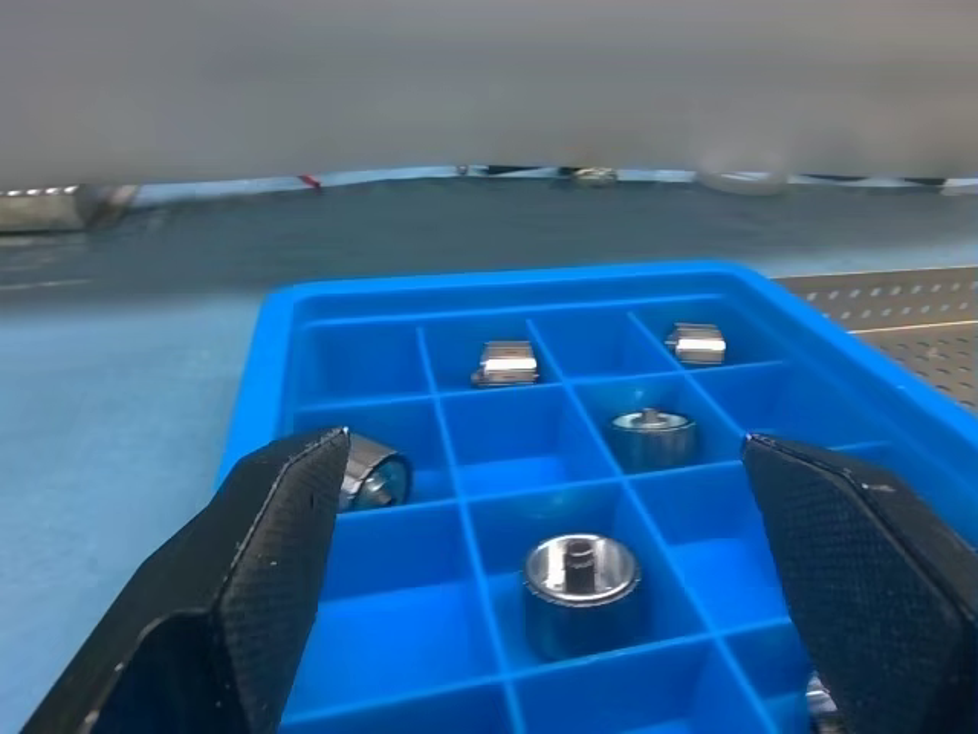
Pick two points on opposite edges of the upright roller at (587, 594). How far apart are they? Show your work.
True size ≈ 3.1 cm
Endpoints: (525, 601), (639, 589)
Size in the image = √((639 − 525)² + (601 − 589)²) = 115 px
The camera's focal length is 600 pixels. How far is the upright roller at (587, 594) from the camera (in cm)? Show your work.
Depth = focal length × true size / size in the image = 600 × 3.1 / 115 = 16.2 cm
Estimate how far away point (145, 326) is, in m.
0.34
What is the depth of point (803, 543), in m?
0.09
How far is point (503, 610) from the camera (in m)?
0.18
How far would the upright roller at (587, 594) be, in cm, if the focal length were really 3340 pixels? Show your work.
Depth = focal length × true size / size in the image = 3340 × 3.1 / 115 = 90.0 cm
